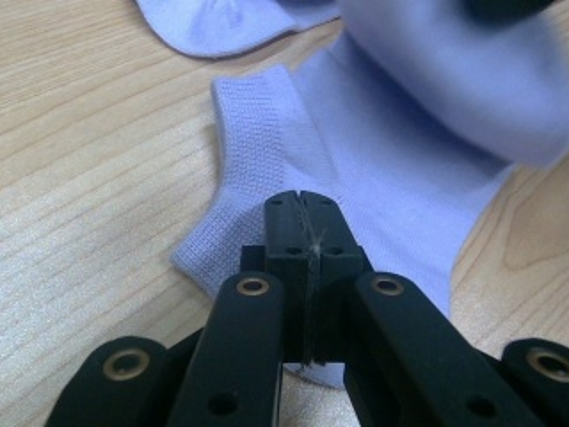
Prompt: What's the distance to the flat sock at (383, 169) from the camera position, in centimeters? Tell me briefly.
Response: Looking through the camera, the flat sock at (383, 169) is about 11.8 cm away.

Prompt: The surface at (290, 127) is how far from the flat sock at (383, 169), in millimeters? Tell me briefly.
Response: Between the flat sock at (383, 169) and the surface at (290, 127), the distance is 32 mm.

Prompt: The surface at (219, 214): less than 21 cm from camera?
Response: yes

